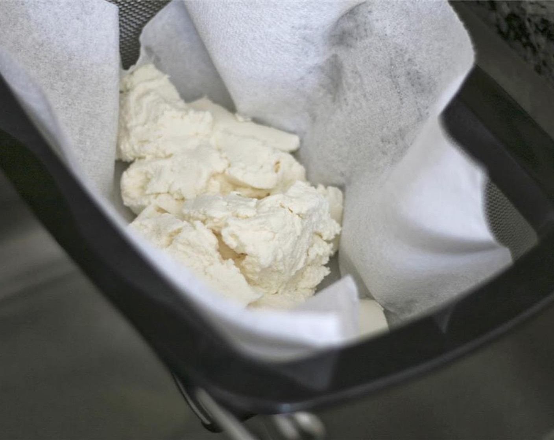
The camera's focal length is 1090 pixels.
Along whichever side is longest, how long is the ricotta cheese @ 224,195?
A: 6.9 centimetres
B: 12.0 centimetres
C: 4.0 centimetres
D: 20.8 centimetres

B

